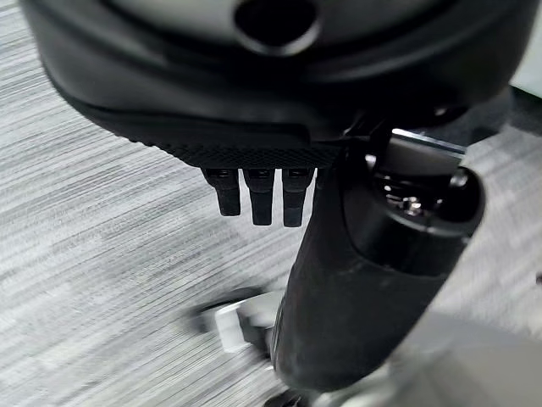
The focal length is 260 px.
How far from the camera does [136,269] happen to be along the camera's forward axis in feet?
1.802

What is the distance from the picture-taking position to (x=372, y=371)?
0.085 meters

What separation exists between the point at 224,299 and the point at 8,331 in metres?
0.424

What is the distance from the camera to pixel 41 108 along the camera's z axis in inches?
23.00

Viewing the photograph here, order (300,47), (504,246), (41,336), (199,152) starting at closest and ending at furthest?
(300,47) < (199,152) < (41,336) < (504,246)

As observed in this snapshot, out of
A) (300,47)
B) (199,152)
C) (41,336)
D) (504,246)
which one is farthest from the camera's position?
(504,246)

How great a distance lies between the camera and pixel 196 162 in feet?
0.288

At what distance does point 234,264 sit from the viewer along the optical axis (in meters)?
0.578

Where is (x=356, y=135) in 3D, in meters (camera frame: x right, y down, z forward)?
(0.017, -0.018, 0.059)

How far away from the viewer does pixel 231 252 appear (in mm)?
582

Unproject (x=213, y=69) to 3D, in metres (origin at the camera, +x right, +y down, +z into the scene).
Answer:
(-0.012, -0.026, 0.046)

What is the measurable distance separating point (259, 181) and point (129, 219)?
0.536 m

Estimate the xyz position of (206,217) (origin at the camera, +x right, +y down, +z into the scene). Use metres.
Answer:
(-0.177, 0.009, 0.589)

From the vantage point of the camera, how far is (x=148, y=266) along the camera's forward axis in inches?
21.79

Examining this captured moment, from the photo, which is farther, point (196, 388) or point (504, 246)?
point (504, 246)

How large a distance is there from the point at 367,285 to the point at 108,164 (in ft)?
2.213

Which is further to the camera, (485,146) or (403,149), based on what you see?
(485,146)

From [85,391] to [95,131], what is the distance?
0.551 m

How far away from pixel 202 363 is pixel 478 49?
0.632m

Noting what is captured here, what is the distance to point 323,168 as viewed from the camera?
0.263 feet

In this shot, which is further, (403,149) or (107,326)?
(107,326)

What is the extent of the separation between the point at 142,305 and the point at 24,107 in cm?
53.1

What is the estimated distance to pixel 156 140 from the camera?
0.066 m
